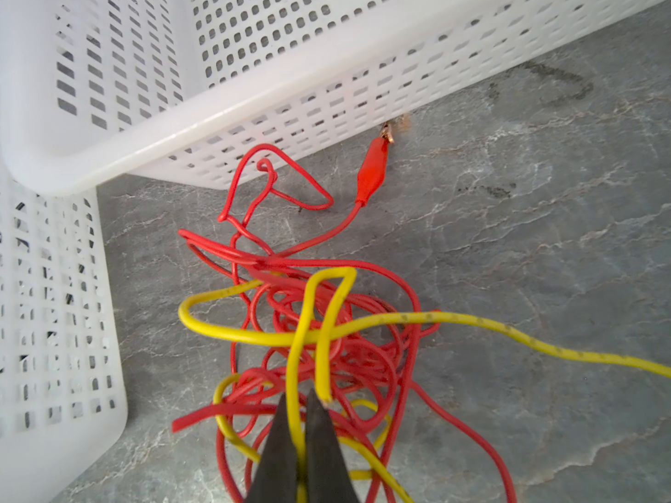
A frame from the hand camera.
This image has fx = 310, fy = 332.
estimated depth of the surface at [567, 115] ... 0.176 meters
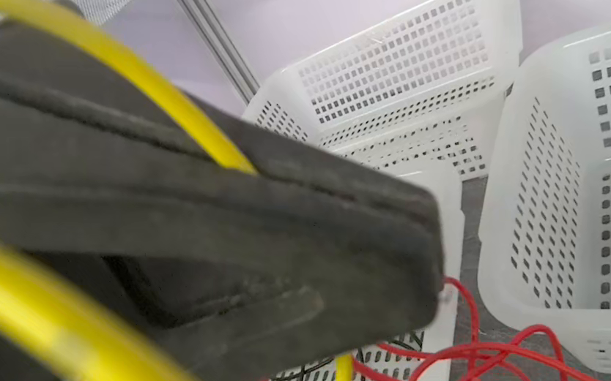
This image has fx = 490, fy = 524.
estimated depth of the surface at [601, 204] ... 0.391 meters
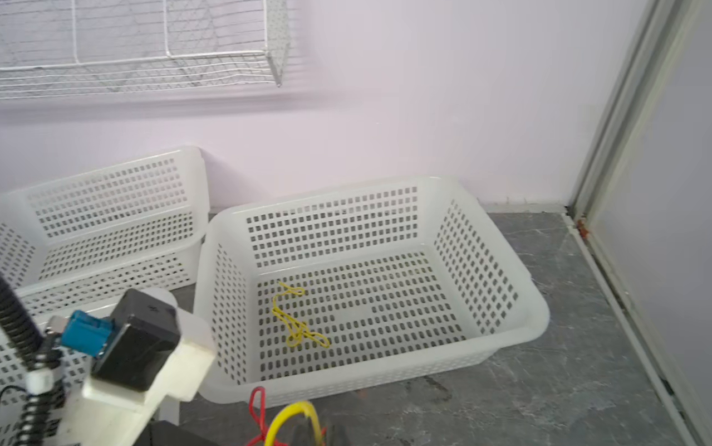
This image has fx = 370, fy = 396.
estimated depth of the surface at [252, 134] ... 0.621 meters
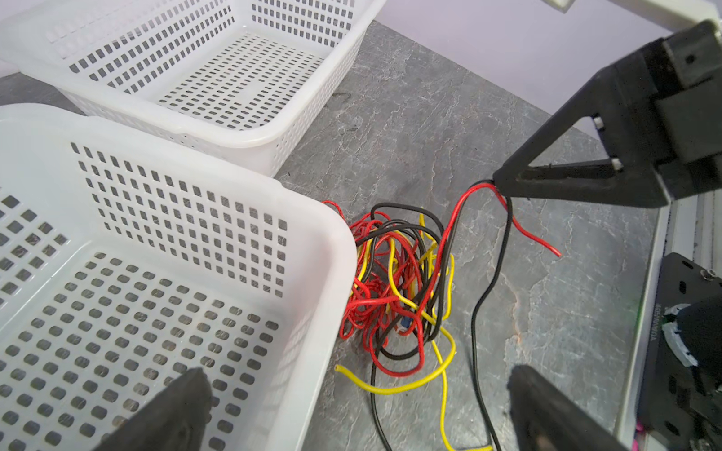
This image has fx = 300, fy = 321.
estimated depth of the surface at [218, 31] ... 0.433 meters
